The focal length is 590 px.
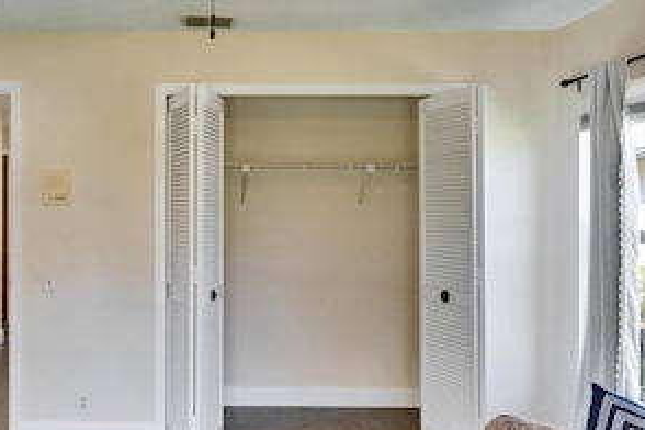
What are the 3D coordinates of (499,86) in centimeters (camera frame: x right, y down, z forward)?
(103, -79, 398)

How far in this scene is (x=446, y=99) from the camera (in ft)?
12.2

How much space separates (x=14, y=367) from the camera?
3.30 meters

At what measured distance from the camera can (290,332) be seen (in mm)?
4392

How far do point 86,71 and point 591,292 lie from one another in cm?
303

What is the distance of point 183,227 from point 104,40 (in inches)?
49.9

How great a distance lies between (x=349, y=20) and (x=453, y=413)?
2.37 m

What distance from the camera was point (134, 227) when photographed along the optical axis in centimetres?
348

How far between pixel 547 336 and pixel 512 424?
1617mm

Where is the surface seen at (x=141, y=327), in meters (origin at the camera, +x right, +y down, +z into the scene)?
(-1.12, 0.70, 3.48)

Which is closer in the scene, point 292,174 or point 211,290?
point 211,290

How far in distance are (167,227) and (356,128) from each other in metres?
1.67

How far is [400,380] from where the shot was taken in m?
4.52

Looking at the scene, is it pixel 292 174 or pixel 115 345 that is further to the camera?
pixel 292 174

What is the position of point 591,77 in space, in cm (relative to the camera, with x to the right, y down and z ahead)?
(133, -71, 343)

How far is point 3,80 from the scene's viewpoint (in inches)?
131

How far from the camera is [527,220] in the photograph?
3973 mm

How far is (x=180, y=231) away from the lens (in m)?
3.37

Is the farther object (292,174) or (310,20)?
(292,174)

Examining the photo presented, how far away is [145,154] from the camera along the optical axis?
350cm

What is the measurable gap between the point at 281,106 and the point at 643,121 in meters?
2.14
